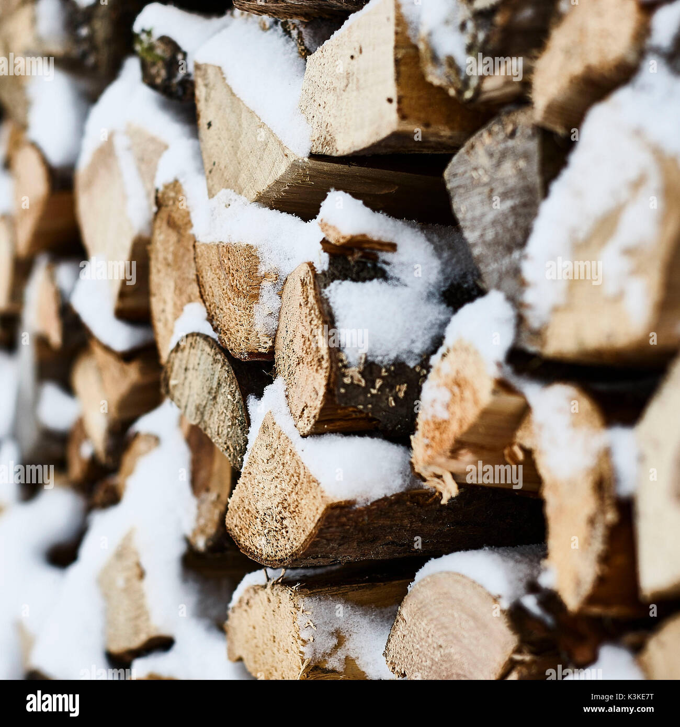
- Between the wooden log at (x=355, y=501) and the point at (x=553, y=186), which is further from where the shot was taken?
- The wooden log at (x=355, y=501)
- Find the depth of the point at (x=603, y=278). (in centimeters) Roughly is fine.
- 52 centimeters
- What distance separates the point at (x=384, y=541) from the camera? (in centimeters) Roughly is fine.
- 68 centimeters
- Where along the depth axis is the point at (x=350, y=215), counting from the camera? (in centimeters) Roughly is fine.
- 67 centimeters
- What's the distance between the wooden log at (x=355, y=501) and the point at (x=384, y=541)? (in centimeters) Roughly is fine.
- 5 centimeters
